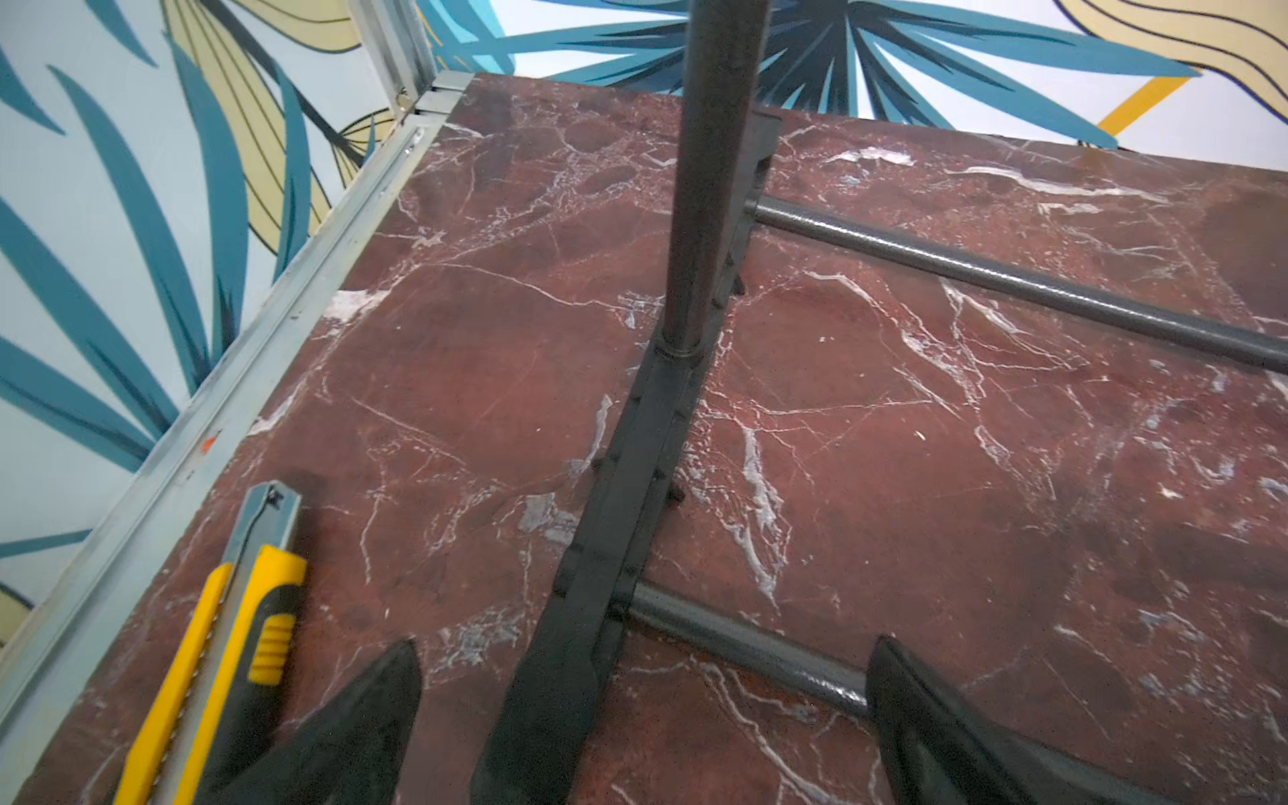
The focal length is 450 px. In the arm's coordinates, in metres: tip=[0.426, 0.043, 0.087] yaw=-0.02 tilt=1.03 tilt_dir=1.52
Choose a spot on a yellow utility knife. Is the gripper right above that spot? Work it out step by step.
Yellow utility knife: at (230, 628)
Going straight down, the gripper lands at: (632, 673)
Offset right in the picture ≈ -0.132 m
Offset up in the picture ≈ 0.010 m
Picture right, in the arm's axes = (cos(yaw), sin(yaw)) = (cos(-0.02), sin(-0.02)) = (1.000, -0.020)
Picture up, in the arm's axes = (-sin(yaw), cos(yaw)) = (0.020, 1.000)
Move = offset right × picture right + offset up × picture up = -0.132 × (1.000, -0.020) + 0.010 × (0.020, 1.000) = (-0.132, 0.013) m
New position = tip + move = (0.426, 0.043) + (-0.132, 0.013) = (0.294, 0.056) m
Length of the move = √((-0.132)² + 0.013²) = 0.133 m
Lined up (within 0.02 m)? 0.133 ≥ 0.02, so no
